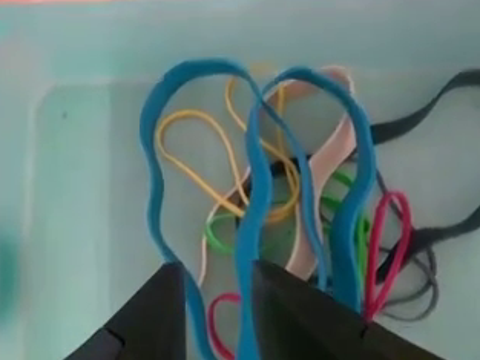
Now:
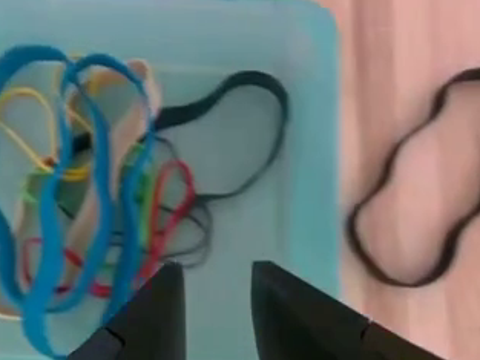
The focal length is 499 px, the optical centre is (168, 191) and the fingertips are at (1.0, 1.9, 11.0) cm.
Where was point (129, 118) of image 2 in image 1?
[334, 142]
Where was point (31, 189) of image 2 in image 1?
[216, 232]
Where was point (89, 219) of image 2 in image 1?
[297, 268]
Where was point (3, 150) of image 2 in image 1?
[170, 185]
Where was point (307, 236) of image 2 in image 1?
out of view
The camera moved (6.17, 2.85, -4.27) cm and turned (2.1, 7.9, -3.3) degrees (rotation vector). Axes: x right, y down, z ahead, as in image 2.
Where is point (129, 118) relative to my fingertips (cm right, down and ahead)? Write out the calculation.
Match in image 1: (334, 142)
Lens distortion: small
Corrected for the turn = (334, 142) rotated by (-2.1, -7.9, 3.3) degrees = (262, 169)
Disparity in x = 262 - 129 = 133 px
Pixels from centre = 262 - 168 = 94 px
Depth = (focal length * move right - pixels from centre * move ahead) / disparity = (499 * 6.17 - 94 * (-4.27)) / 133 = (3078.83 - (-401.38)) / 133 = 3480.21 / 133 = 26.2 cm
Right of the camera = (x - centre x) * depth / focal length = (129 - 168) * 26.2 / 499 = -2.0 cm
Down from the camera = (y - centre y) * depth / focal length = (118 - 191) * 26.2 / 499 = -3.8 cm
Offset = (right, down, depth) - fingertips = (-2.0, -3.8, 26.2) - (1.0, 1.9, 11.0) = (-3.0, -5.7, 15.2) cm
Would the fingertips close on that exact spot? no
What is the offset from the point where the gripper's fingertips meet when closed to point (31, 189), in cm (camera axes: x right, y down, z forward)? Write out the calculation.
Match in image 1: (216, 232)
Lens distortion: small
Corrected for the turn = (216, 232) rotated by (-2.1, -7.9, 3.3) degrees = (144, 251)
Disparity in x = 144 - 31 = 113 px
Pixels from centre = 144 - 168 = -24 px
Depth = (focal length * move right - pixels from centre * move ahead) / disparity = (499 * 6.17 - (-24) * (-4.27)) / 113 = (3078.83 - 102.48) / 113 = 2976.35 / 113 = 26.3 cm
Right of the camera = (x - centre x) * depth / focal length = (31 - 168) * 26.3 / 499 = -7.2 cm
Down from the camera = (y - centre y) * depth / focal length = (189 - 191) * 26.3 / 499 = -0.1 cm
Offset = (right, down, depth) - fingertips = (-7.2, -0.1, 26.3) - (1.0, 1.9, 11.0) = (-8.2, -2.0, 15.3) cm
Would the fingertips close on that exact spot? no
